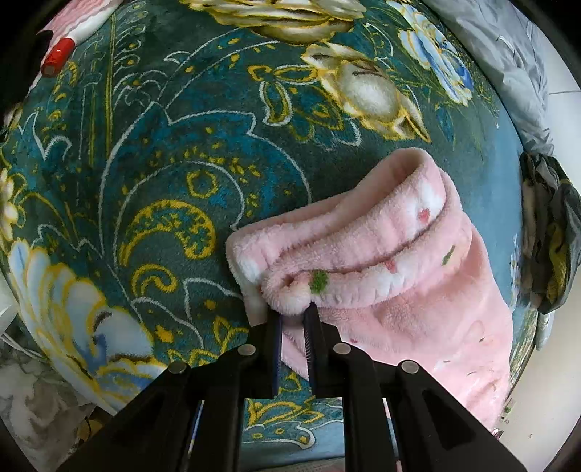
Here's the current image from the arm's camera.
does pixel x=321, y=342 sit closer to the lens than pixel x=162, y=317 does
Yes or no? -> Yes
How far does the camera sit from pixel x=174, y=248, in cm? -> 11.8
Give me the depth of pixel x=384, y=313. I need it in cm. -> 12.3
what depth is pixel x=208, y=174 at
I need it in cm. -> 12.0
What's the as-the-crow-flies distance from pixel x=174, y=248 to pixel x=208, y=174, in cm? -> 4.8
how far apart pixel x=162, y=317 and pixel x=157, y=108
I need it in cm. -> 13.4
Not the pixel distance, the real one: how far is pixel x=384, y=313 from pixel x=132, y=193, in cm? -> 16.9
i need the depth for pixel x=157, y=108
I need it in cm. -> 10.4
